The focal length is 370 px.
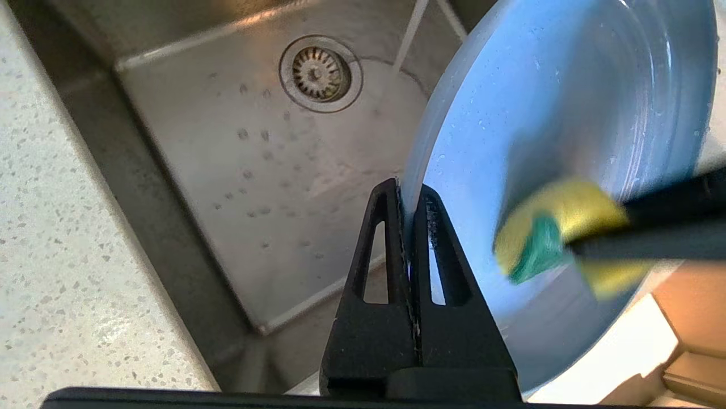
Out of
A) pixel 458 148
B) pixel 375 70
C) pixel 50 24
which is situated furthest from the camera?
pixel 375 70

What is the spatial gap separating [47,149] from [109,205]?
0.161 feet

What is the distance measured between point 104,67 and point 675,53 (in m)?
0.528

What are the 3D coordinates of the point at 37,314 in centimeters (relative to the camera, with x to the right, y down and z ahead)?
(-19.0, 6.1, 21.1)

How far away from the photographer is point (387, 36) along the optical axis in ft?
1.851

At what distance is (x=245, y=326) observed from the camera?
0.435 metres

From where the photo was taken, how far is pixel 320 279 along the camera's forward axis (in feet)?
1.568

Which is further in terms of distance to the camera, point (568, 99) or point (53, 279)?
point (53, 279)

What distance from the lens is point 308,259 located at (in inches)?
18.93

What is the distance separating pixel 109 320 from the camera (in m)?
0.222

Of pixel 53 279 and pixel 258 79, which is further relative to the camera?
pixel 258 79

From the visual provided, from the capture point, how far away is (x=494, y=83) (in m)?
0.142

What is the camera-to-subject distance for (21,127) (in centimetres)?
22.2

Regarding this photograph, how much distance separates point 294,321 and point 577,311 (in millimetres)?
332

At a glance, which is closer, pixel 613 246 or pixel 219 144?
pixel 613 246

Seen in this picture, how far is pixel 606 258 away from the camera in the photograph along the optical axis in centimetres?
17.4

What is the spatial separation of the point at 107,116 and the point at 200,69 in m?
0.184

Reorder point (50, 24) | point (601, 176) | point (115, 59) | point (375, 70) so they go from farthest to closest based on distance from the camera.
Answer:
point (375, 70)
point (115, 59)
point (50, 24)
point (601, 176)

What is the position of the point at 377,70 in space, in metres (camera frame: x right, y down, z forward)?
(0.019, -0.209, 0.552)

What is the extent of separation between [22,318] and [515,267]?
0.275 meters

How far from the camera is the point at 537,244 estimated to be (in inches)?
6.88

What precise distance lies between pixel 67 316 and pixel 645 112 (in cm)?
34.6

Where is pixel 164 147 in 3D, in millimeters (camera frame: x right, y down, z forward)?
(-251, -78, 458)
